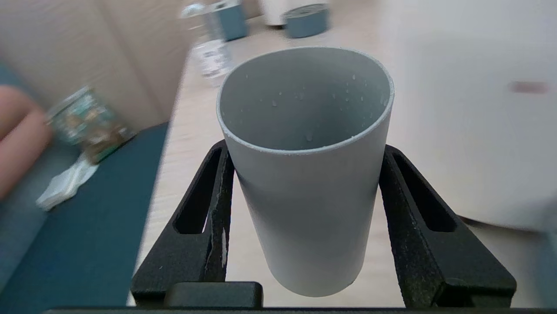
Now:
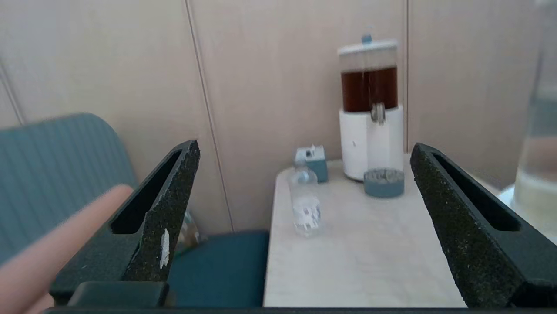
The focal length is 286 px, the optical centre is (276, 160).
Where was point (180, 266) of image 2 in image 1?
[111, 163]
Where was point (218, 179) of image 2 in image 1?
[127, 62]
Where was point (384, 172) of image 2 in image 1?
[305, 7]
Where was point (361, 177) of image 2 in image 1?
[281, 20]
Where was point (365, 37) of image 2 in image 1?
out of view
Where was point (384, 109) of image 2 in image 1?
out of view
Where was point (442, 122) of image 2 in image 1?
out of view
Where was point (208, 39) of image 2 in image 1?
out of view
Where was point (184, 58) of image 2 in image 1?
out of view
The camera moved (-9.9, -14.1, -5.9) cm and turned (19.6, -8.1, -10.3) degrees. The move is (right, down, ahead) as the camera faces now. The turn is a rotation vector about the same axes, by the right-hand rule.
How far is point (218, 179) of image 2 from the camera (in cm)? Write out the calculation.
In image 1: (127, 62)
Lens distortion: small
With the camera's turn undone = (127, 62) rotated by (-19.6, 8.1, 10.3) degrees = (192, 147)
Parallax in y = 147 - 179 = -32 px
Pixels from centre = 147 - 160 = -13 px
Depth = (focal length * move down - pixels from centre * move ahead) / parallax = (286 * (-14.1) - (-13) * (-5.9)) / (-32) = (-4032.6 - 76.7) / (-32) = -4109.3 / (-32) = 128.4 cm
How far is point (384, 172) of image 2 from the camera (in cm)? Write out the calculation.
In image 1: (305, 7)
Lens distortion: small
With the camera's turn undone = (305, 7) rotated by (-19.6, 8.1, 10.3) degrees = (358, 124)
Parallax in y = 124 - 172 = -48 px
Pixels from centre = 124 - 160 = -36 px
Depth = (focal length * move down - pixels from centre * move ahead) / parallax = (286 * (-14.1) - (-36) * (-5.9)) / (-48) = (-4032.6 - 212.4) / (-48) = -4245 / (-48) = 88.4 cm
